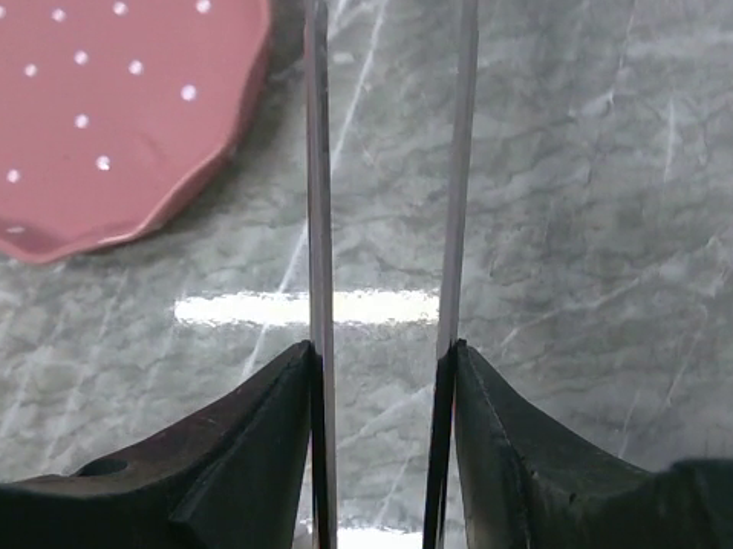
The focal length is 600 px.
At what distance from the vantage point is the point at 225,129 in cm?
24.0

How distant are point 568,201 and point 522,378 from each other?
6.6cm

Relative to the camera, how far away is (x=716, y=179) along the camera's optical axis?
200mm

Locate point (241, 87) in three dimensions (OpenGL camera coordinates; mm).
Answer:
(-49, 73, -240)

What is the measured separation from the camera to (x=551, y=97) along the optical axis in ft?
0.732

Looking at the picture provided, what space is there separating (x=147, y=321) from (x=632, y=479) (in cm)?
23.9

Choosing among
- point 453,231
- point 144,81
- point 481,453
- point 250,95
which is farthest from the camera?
point 144,81

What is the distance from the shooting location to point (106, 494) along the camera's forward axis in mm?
53

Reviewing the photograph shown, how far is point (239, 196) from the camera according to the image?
261 mm

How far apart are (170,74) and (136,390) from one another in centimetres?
13.9

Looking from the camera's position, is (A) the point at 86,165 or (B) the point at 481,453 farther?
(A) the point at 86,165

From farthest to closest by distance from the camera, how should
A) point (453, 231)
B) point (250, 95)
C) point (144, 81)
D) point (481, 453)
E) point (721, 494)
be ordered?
point (144, 81) → point (250, 95) → point (453, 231) → point (481, 453) → point (721, 494)

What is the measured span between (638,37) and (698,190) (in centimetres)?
6.2

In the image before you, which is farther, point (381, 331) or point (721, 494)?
point (381, 331)

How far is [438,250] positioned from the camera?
22.8 centimetres

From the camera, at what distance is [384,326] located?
0.231 meters

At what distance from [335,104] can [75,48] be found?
0.135m

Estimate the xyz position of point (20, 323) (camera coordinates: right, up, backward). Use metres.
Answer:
(-0.162, -0.023, -0.290)

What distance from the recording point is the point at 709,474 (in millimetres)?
32

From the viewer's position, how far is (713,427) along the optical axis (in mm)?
188

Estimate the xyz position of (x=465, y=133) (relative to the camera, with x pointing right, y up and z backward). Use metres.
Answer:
(0.038, 0.054, -0.228)

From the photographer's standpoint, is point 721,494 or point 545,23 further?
point 545,23

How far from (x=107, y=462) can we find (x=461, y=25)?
212 mm
